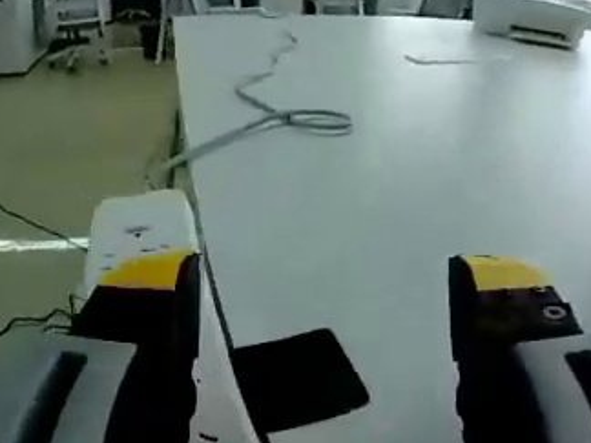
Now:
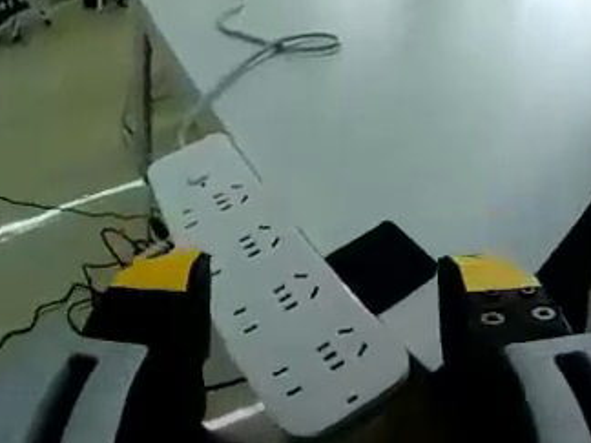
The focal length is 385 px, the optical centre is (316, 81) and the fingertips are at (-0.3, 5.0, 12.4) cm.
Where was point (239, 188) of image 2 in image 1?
[172, 249]
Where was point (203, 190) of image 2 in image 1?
[135, 240]
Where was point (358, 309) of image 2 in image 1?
[238, 417]
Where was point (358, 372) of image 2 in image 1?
out of view
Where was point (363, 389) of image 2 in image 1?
out of view
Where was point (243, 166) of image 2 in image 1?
[190, 230]
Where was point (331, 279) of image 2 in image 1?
[220, 375]
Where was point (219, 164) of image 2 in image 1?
[163, 221]
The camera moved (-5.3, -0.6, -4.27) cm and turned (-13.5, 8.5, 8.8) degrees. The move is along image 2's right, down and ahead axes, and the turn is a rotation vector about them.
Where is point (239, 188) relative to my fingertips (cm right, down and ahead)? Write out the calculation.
In image 1: (172, 249)
Lens distortion: too large to triangulate
Estimated depth ≈ 25.4 cm
Right of the camera ≈ -5.3 cm
Down from the camera ≈ 7.4 cm
From the fingertips = (right, down, depth) - fingertips = (-5.3, 7.4, 25.4) - (-0.3, 5.0, 12.4) = (-5.0, 2.4, 13.0) cm
Would the fingertips close on that exact spot? no
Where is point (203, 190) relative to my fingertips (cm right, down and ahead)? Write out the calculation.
In image 1: (135, 240)
Lens distortion: too large to triangulate
Estimated depth ≈ 25.4 cm
Right of the camera ≈ -8.0 cm
Down from the camera ≈ 7.6 cm
From the fingertips = (right, down, depth) - fingertips = (-8.0, 7.6, 25.4) - (-0.3, 5.0, 12.4) = (-7.7, 2.6, 13.0) cm
Would the fingertips close on that exact spot? no
